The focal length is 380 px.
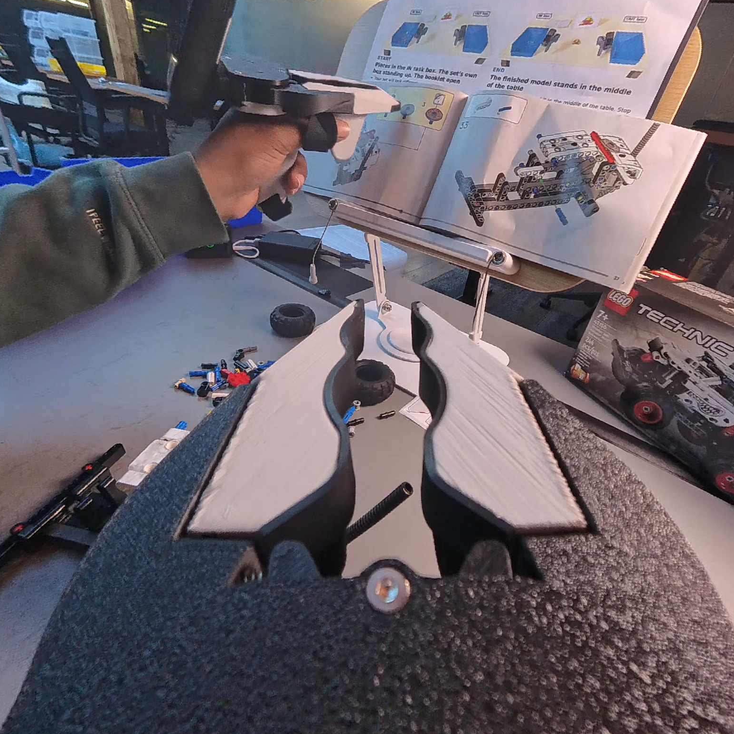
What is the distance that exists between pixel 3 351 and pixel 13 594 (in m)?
0.280

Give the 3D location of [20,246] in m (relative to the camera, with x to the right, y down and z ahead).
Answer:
(-0.234, -0.085, 0.272)

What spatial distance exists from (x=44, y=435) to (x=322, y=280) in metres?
0.413

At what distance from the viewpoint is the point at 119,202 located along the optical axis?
283mm

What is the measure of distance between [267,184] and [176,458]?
13.14 inches

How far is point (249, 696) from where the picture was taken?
0.046m

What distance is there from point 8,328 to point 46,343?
15.9 cm

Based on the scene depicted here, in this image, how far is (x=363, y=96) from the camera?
316 mm

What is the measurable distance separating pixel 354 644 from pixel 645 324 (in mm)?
442

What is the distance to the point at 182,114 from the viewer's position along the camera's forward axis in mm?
289

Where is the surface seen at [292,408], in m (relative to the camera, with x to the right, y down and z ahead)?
(-0.016, 0.009, 0.090)

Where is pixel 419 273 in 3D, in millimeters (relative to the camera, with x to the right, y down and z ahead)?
(369, -652, 2541)

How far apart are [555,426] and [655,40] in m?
0.368

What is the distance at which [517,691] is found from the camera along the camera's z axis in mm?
44

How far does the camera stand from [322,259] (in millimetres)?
721

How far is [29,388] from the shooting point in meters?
0.373

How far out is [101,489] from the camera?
10.37 inches

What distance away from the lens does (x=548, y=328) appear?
2.120m
